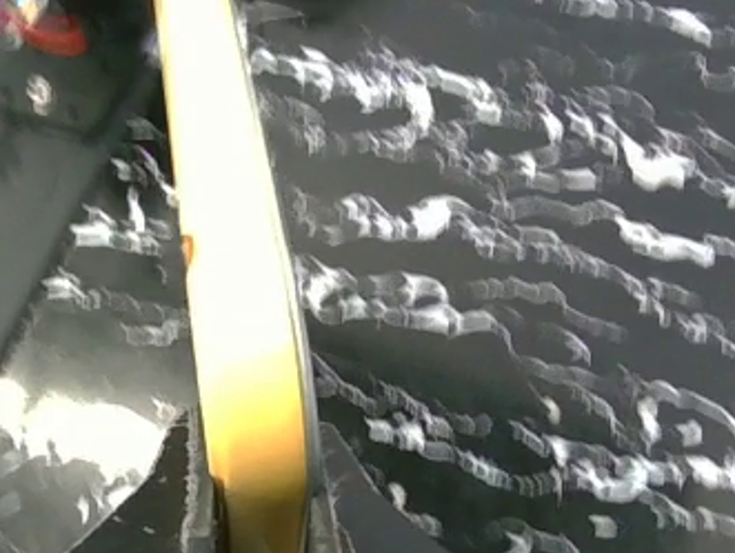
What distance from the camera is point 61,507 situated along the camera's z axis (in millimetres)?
369

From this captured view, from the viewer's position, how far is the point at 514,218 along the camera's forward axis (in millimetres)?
488

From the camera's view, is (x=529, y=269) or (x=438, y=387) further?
(x=529, y=269)

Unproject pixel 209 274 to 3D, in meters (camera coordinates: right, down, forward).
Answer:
(-0.020, 0.000, 0.107)

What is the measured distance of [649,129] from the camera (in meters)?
0.536

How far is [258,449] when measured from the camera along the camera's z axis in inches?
4.04

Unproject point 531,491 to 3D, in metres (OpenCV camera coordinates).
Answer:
(0.075, 0.100, 0.407)

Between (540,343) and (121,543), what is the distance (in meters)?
0.379

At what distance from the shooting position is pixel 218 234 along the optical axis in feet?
0.361

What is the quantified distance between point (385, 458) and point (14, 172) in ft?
0.812

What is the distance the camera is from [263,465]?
4.07 inches

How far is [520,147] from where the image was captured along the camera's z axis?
515 mm

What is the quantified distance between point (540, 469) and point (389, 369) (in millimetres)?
85

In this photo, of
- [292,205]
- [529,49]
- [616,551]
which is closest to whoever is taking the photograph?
[616,551]

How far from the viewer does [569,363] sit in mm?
446

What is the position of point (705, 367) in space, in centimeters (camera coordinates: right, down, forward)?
(17.0, 4.7, 45.6)

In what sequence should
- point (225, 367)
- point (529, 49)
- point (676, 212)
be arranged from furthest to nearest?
point (529, 49) → point (676, 212) → point (225, 367)

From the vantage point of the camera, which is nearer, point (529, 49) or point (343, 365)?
point (343, 365)

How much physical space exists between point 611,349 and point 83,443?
265 mm

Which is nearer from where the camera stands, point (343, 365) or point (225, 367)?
point (225, 367)

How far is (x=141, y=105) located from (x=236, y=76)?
1.252 ft

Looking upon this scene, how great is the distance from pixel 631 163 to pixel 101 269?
30.5 centimetres

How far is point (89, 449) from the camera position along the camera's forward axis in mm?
385
